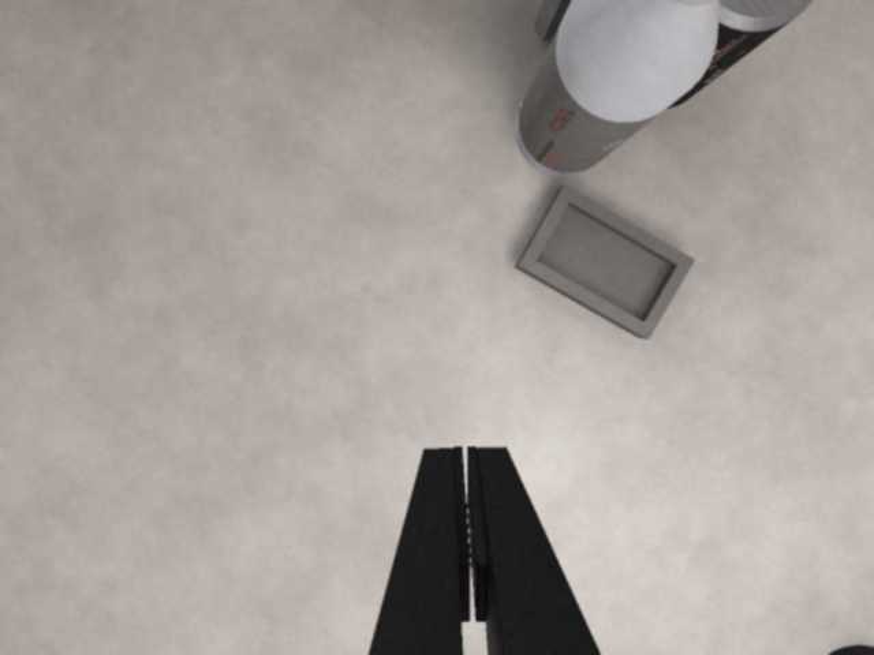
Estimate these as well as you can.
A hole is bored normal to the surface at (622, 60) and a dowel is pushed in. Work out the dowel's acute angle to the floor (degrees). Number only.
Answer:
30
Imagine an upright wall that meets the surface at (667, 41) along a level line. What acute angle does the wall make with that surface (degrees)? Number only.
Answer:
30
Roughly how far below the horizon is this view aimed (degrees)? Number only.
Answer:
87
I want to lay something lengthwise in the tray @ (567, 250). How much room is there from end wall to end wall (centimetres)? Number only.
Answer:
9
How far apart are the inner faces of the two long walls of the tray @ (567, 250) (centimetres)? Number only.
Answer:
5
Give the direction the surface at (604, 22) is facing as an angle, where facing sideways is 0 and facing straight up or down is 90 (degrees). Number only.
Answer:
30
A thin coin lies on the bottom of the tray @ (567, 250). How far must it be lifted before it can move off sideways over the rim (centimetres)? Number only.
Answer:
1
